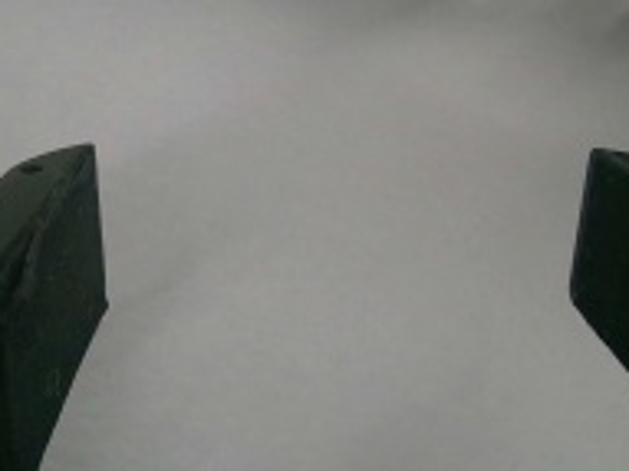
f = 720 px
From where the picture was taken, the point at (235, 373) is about 6.1 inches away.
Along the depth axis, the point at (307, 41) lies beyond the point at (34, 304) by 5.2 inches.
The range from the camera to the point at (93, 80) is 6.5 inches.
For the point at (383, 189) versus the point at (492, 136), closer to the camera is the point at (383, 189).
